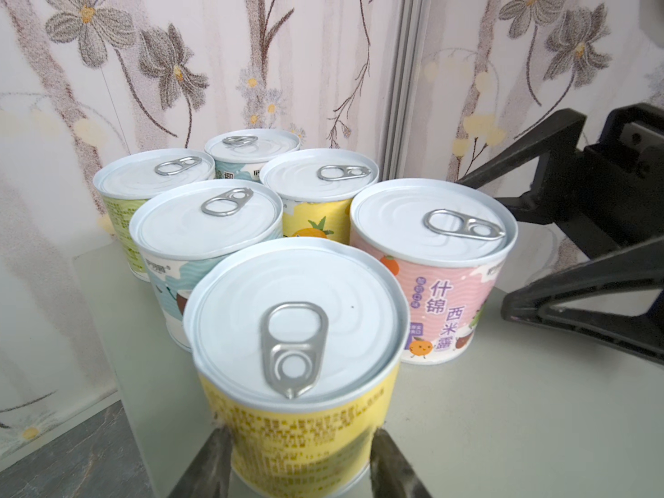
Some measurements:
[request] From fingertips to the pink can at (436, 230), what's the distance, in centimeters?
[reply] 10.0
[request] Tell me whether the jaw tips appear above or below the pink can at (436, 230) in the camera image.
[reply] below
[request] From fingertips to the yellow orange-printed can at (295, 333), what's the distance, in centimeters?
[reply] 3.2
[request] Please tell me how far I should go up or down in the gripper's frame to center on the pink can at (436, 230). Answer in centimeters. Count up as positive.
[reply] 4.1
